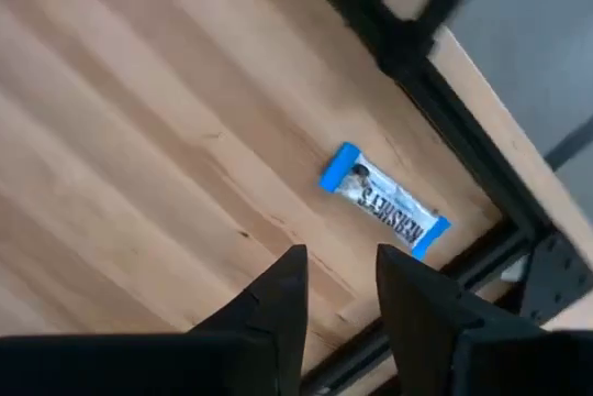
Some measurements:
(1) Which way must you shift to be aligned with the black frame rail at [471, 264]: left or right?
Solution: right
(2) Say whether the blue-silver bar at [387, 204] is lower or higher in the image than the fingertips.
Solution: higher
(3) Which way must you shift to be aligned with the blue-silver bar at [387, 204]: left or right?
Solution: right
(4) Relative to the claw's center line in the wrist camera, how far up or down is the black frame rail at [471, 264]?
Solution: down 7.8 cm
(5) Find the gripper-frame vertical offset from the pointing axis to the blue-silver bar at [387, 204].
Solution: down 3.3 cm
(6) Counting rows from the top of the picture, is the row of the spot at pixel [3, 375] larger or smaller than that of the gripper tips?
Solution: larger
